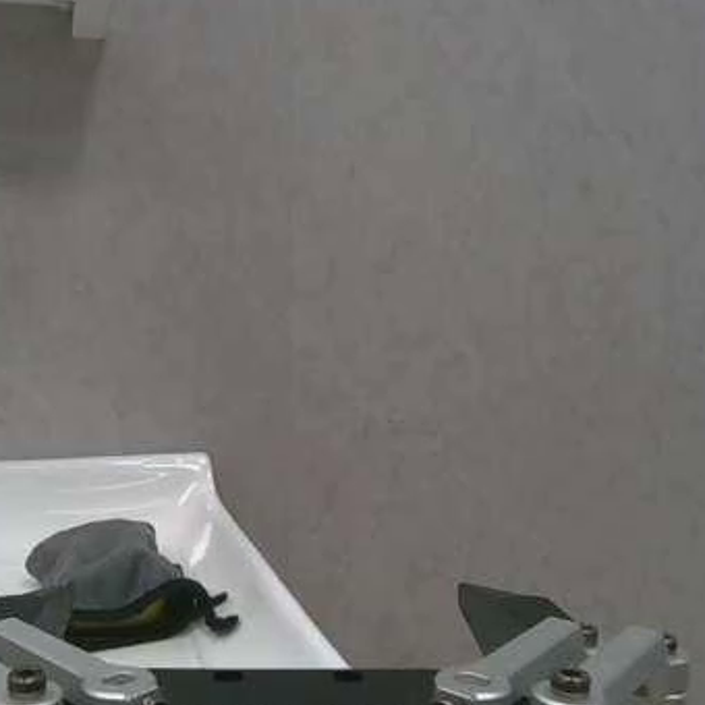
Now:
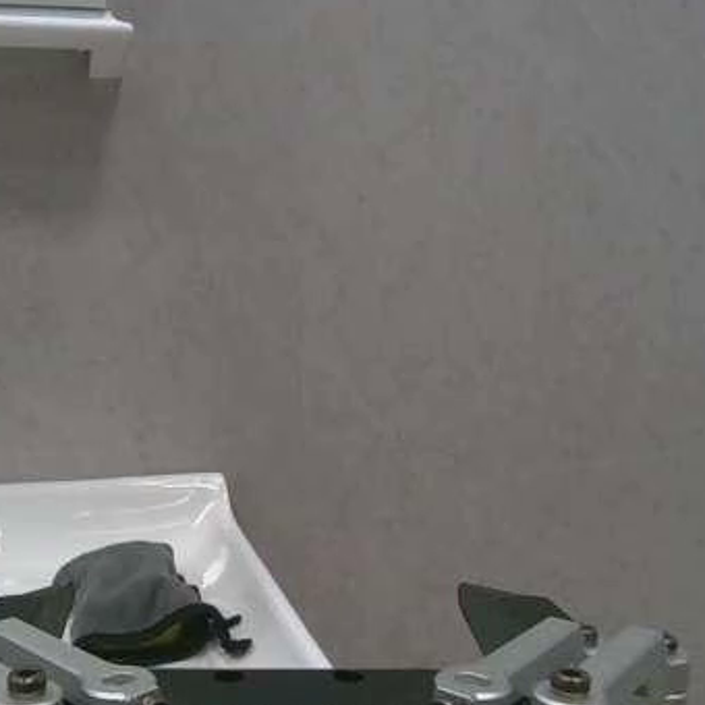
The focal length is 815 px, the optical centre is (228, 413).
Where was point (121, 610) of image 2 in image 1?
[99, 586]
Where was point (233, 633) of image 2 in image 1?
[218, 611]
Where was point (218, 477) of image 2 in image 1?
[203, 458]
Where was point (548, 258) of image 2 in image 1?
[543, 237]
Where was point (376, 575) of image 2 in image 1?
[364, 563]
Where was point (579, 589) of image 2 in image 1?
[571, 580]
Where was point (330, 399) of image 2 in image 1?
[319, 378]
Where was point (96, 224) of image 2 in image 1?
[77, 191]
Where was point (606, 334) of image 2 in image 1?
[601, 317]
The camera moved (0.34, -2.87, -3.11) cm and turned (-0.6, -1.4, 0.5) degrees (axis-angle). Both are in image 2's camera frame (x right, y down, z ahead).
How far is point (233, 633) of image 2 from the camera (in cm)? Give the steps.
Same point in image 1: (218, 611)
Lens distortion: small
Corrected for the turn = (218, 611) rotated by (0.6, 1.4, -0.5) degrees = (240, 602)
Shift in y = 602 - 633 = -31 px
Pixels from centre = 602 - 413 = 189 px
Depth = (focal length * move down - pixels from centre * move ahead) / shift = (815 * (-2.87) - 189 * (-3.11)) / (-31) = (-2339.05 - (-587.79)) / (-31) = -1751.26 / (-31) = 56.5 cm
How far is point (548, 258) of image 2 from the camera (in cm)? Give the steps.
Same point in image 1: (543, 237)
Lens distortion: small
Corrected for the turn = (543, 237) rotated by (0.6, 1.4, -0.5) degrees = (565, 223)
Shift in y = 223 - 258 = -35 px
Pixels from centre = 223 - 413 = -190 px
Depth = (focal length * move down - pixels from centre * move ahead) / shift = (815 * (-2.87) - (-190) * (-3.11)) / (-35) = (-2339.05 - 590.9) / (-35) = -2929.95 / (-35) = 83.7 cm
